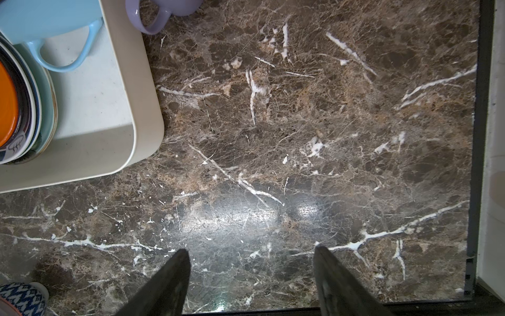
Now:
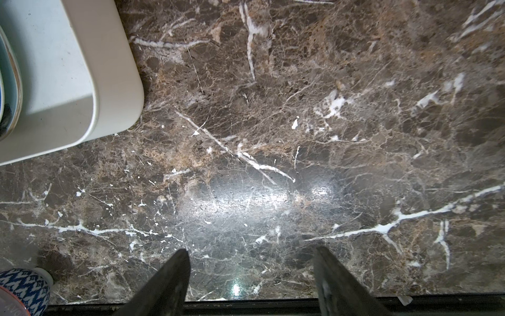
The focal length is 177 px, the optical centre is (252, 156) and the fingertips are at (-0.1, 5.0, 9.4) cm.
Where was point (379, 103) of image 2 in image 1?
[347, 148]
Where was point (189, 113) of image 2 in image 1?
[200, 146]
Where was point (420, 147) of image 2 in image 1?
[378, 182]
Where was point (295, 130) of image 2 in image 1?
[285, 165]
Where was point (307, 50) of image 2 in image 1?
[295, 107]
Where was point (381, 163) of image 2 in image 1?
[350, 193]
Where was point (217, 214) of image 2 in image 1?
[218, 231]
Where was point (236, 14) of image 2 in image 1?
[243, 77]
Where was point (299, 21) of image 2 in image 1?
[289, 86]
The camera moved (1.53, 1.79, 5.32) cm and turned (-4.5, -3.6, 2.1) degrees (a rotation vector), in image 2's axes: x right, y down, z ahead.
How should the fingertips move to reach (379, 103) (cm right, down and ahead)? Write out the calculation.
In image 1: (347, 148)
Lens distortion: small, but non-square pixels can throw off triangulation
Depth ≈ 19.1 cm
Right of the camera ≈ 13.7 cm
Down from the camera ≈ -5.4 cm
From the fingertips = (right, down, depth) - fingertips = (13.7, -5.4, 19.1) - (-0.1, 5.0, 9.4) = (13.8, -10.4, 9.7) cm
Is that point where the fingertips would close? no
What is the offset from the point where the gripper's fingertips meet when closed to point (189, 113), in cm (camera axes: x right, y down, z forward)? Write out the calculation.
In image 1: (200, 146)
Lens distortion: small
Without the rotation = (200, 146) rotated by (4.5, 3.6, -2.1) degrees = (211, 134)
Disparity in x = 211 - 189 = 22 px
Pixels from centre = 211 - 252 = -41 px
Depth = (focal length * move right - pixels from centre * move ahead) / disparity = (177 * 1.53 - (-41) * 5.32) / 22 = (270.81 - (-218.12)) / 22 = 488.93 / 22 = 22.2 cm
Right of the camera ≈ -7.9 cm
Down from the camera ≈ -5.1 cm
From the fingertips = (right, down, depth) - fingertips = (-7.9, -5.1, 22.2) - (-0.1, 5.0, 9.4) = (-7.8, -10.1, 12.8) cm
Is that point where the fingertips would close? no
